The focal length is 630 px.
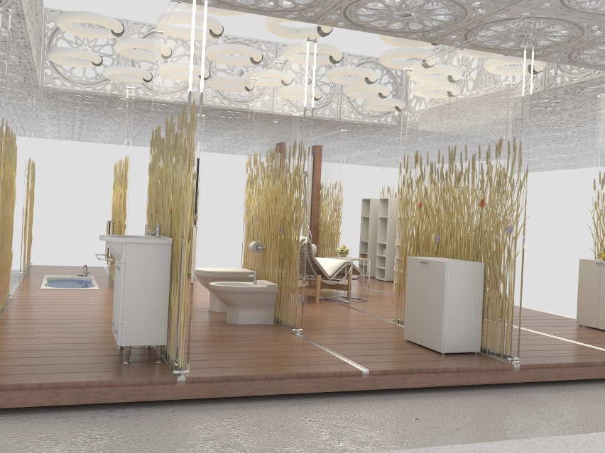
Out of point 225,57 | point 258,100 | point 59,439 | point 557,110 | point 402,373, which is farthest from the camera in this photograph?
point 557,110

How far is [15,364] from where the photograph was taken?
395cm

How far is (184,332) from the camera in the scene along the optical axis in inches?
155

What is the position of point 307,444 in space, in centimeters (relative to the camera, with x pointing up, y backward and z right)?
(-113, -327, 2)

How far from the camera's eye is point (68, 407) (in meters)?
3.67

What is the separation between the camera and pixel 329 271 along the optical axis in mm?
8098

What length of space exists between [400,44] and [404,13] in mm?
1700

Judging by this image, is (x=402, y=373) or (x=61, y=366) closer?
(x=61, y=366)

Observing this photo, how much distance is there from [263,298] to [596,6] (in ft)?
12.2

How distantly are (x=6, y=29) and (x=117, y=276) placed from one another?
2.70 meters

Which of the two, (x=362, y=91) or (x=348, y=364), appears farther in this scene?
(x=362, y=91)

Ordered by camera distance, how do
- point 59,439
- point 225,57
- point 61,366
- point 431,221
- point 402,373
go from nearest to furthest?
point 59,439
point 61,366
point 402,373
point 431,221
point 225,57

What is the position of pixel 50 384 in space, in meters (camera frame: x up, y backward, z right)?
(-0.90, -3.57, -1.44)

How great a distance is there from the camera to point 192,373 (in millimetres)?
3940

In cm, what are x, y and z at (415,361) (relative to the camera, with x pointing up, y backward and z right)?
(-99, -468, 83)

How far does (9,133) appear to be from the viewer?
5.48 m

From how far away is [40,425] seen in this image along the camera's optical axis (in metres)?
3.33

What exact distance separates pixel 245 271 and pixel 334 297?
6.51 ft

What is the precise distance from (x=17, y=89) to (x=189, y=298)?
351 cm

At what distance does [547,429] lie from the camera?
375 cm

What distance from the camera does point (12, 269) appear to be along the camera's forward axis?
6.57 meters

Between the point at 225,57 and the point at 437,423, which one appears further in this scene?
the point at 225,57

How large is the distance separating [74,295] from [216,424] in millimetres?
4353
